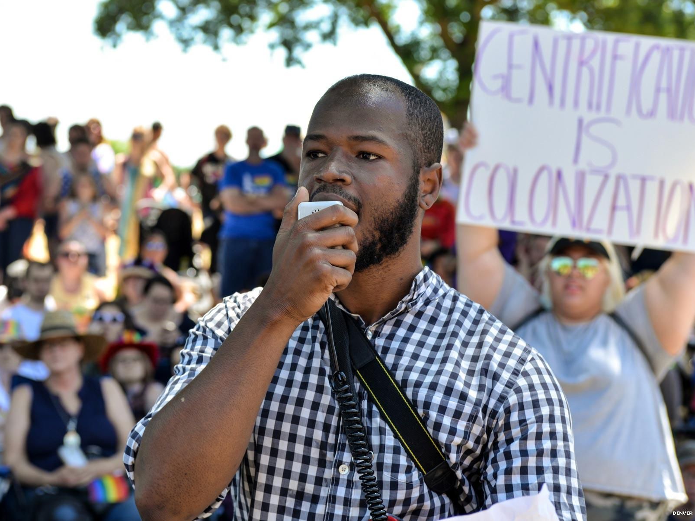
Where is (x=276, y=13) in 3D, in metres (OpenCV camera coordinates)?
(-1.14, -3.95, 14.60)

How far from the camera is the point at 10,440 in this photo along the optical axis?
5.44 metres

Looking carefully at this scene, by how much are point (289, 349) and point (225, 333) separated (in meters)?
0.15

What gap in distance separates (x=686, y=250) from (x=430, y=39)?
39.0 feet

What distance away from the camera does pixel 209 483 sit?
172 cm

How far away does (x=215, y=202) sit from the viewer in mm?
10703

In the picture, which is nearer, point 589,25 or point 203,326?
point 203,326

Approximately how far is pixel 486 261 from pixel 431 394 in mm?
2338

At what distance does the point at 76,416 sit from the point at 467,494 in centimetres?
427

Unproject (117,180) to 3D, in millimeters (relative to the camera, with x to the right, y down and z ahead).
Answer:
(-3021, -1056, 12029)

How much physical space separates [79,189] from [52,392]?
5.46m

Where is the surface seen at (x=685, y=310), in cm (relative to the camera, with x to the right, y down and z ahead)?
(149, 22, 402)

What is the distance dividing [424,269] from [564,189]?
2.31 metres

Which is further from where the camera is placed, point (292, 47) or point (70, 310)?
point (292, 47)

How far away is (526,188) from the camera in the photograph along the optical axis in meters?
4.22

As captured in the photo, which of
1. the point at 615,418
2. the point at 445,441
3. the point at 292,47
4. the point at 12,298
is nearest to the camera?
the point at 445,441

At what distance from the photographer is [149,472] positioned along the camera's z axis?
1.73m

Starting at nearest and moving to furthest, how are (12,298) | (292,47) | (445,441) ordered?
(445,441)
(12,298)
(292,47)

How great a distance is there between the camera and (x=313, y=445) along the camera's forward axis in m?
1.92

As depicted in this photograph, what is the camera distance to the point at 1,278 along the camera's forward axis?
928cm

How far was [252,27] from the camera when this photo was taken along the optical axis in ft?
49.0

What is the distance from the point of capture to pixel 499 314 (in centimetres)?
421
